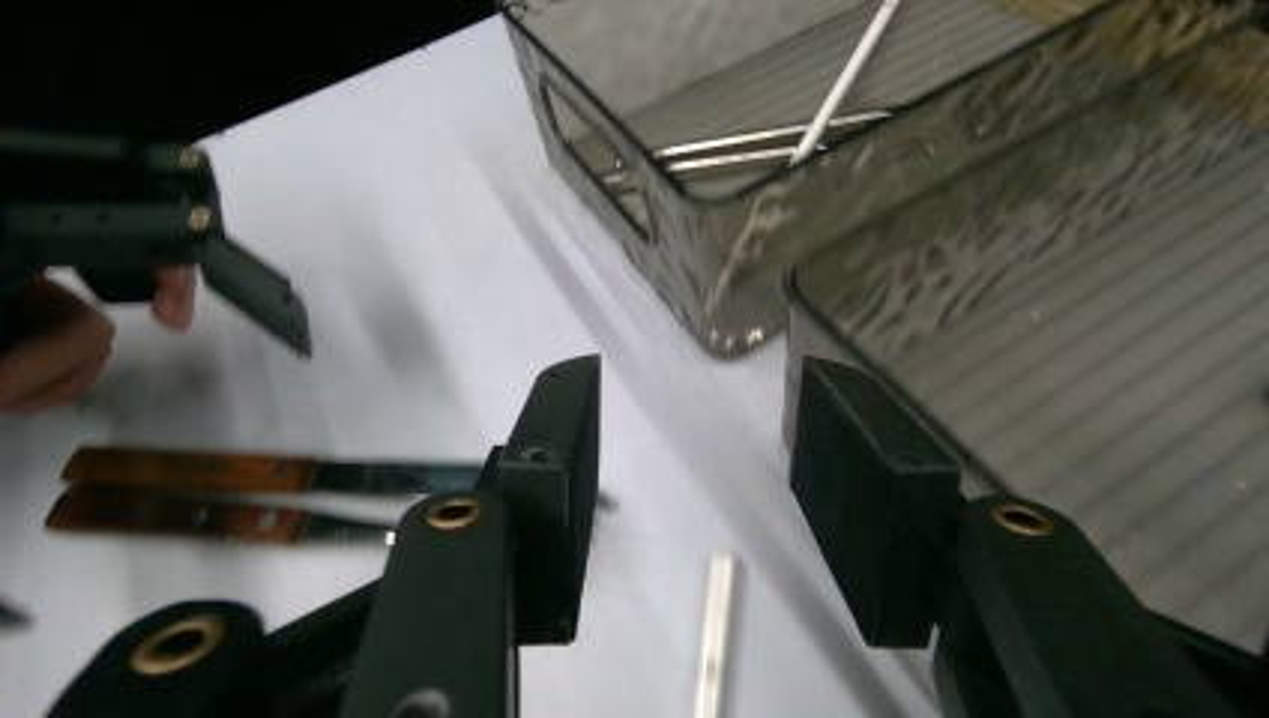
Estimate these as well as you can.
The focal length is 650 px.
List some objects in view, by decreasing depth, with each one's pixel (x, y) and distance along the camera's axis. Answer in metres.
1. gray translucent plastic basket: [612, 85], 0.305 m
2. white stick: [800, 154], 0.281 m
3. knife with wooden handle: [91, 465], 0.235 m
4. knife with wooden handle: [79, 510], 0.229 m
5. gray translucent plastic basket: [1078, 309], 0.221 m
6. white stick: [716, 617], 0.182 m

